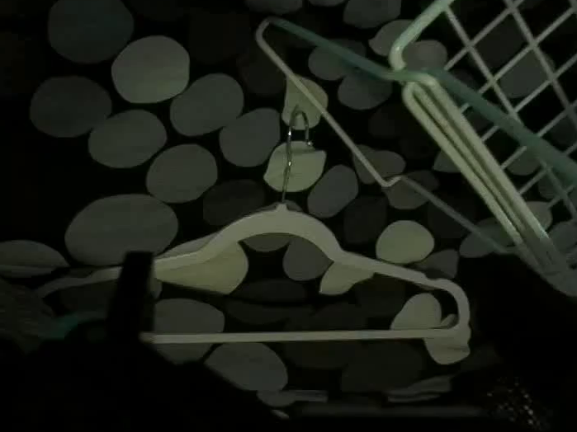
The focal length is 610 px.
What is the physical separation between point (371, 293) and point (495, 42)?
247 mm

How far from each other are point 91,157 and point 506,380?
0.503 meters

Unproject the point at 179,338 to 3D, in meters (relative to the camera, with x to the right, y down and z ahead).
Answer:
(-0.100, 0.113, 0.550)

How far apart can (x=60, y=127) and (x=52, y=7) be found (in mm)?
83

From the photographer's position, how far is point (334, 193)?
534 millimetres

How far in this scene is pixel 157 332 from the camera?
54.1 cm

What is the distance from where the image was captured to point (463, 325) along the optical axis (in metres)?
0.658

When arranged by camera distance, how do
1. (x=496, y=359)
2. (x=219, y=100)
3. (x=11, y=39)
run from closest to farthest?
(x=11, y=39) → (x=219, y=100) → (x=496, y=359)

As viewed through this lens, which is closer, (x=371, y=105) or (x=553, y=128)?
(x=371, y=105)

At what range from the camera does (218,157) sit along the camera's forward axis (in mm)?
474

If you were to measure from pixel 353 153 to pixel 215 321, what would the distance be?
195 mm

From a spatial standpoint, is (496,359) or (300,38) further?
(496,359)

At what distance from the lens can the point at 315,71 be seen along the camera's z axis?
0.467 metres

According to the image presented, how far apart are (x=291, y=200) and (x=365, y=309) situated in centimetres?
15.0

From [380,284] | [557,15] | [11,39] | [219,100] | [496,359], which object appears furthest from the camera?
[496,359]

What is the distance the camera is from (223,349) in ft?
1.879

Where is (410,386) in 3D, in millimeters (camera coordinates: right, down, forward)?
(125, 179, 663)

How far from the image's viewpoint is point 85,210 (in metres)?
0.454

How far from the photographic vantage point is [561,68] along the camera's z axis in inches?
21.00

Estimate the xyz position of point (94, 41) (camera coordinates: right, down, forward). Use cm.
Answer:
(-13.0, -11.7, 39.1)

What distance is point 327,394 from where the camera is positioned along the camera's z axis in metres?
0.627

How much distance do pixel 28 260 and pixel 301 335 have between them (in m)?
0.267

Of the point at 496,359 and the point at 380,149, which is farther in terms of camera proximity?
the point at 496,359
